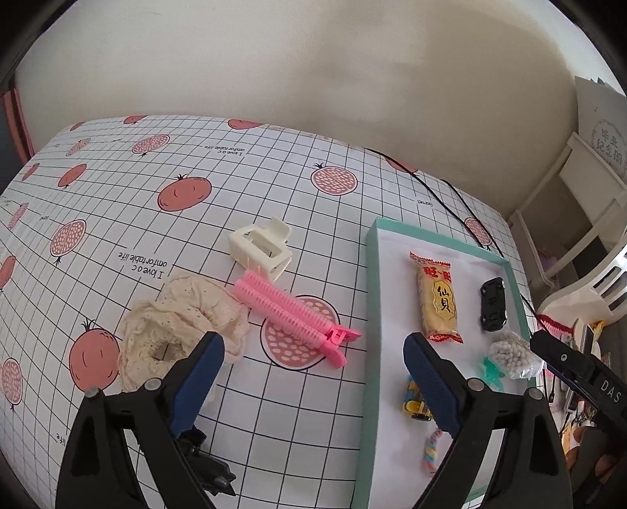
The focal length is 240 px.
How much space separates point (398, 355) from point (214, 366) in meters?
0.17

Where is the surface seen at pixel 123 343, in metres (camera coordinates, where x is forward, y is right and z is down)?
(0.133, -0.142, 0.056)

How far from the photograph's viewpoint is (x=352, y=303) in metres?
0.22

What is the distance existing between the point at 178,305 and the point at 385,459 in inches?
7.99

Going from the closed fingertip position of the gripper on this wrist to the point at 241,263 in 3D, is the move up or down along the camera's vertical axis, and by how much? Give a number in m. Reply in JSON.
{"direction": "up", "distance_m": 0.040}

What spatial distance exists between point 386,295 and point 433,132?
1.240 feet

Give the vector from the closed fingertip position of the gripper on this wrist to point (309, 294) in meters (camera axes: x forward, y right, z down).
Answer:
(0.089, -0.003, -0.012)

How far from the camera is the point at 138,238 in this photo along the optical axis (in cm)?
21.2

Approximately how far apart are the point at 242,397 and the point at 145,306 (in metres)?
0.10

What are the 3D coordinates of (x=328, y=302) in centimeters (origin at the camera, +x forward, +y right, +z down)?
(21.9, 1.4, 2.9)

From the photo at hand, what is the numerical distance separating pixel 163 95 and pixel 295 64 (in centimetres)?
33.6

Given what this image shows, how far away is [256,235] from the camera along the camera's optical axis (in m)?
0.21

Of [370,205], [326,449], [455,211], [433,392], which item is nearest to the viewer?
[433,392]

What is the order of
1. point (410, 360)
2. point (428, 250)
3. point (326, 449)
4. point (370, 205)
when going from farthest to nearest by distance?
point (370, 205), point (428, 250), point (326, 449), point (410, 360)

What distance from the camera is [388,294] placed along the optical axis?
23.0cm

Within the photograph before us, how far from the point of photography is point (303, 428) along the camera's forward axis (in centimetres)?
15.7

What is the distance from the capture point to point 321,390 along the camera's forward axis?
0.18 m

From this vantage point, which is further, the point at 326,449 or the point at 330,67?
the point at 330,67

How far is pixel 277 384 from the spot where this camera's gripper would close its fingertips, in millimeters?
74

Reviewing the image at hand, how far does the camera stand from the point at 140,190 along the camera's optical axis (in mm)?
247

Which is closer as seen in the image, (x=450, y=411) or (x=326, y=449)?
(x=450, y=411)

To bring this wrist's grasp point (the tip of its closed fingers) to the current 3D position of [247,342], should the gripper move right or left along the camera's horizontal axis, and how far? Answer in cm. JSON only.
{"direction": "left", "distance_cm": 5.3}

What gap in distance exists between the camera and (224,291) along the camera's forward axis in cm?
18.8

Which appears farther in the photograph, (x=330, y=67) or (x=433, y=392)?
(x=330, y=67)

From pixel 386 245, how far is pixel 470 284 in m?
0.13

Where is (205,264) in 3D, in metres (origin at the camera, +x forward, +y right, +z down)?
(0.214, -0.103, -0.006)

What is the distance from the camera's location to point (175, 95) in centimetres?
38.5
